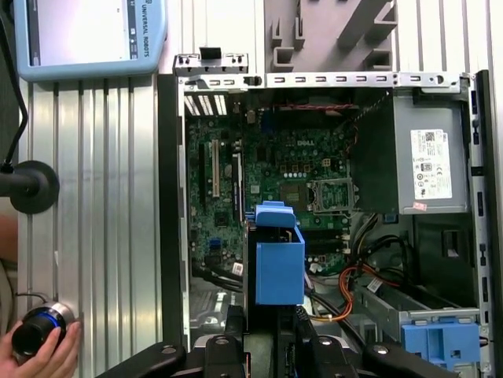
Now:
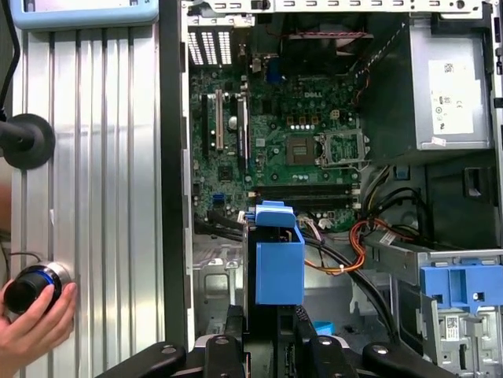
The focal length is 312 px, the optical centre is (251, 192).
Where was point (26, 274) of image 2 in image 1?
[32, 317]
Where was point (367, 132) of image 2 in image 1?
[356, 181]
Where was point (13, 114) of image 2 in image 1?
[19, 162]
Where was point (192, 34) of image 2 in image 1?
[189, 96]
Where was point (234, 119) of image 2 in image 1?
[230, 167]
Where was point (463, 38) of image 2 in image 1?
[443, 108]
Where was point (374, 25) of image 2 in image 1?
[360, 94]
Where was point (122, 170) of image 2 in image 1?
[124, 213]
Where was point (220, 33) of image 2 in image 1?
[215, 96]
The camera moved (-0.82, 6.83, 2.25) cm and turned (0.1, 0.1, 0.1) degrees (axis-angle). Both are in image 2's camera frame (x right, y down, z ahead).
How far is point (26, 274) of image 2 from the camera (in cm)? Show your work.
Match in image 1: (32, 317)
Lens distortion: small
Without the rotation = (32, 317) rotated by (-0.1, -0.1, -0.1) degrees = (31, 318)
Disparity in y = 318 - 274 = 44 px
Pixels from centre = 318 - 192 = 126 px
Depth = (focal length * move down - pixels from centre * move ahead) / disparity = (312 * 6.83 - 126 * 2.25) / 44 = (2130.96 - 283.5) / 44 = 1847.46 / 44 = 42.0 cm
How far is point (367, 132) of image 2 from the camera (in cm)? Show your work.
Match in image 1: (356, 181)
Lens distortion: small
Without the rotation = (356, 181) rotated by (-0.1, -0.1, -0.1) degrees = (355, 181)
Disparity in y = 181 - 132 = 49 px
Pixels from centre = 181 - 192 = -11 px
Depth = (focal length * move down - pixels from centre * move ahead) / disparity = (312 * 6.83 - (-11) * 2.25) / 49 = (2130.96 - (-24.75)) / 49 = 2155.71 / 49 = 44.0 cm
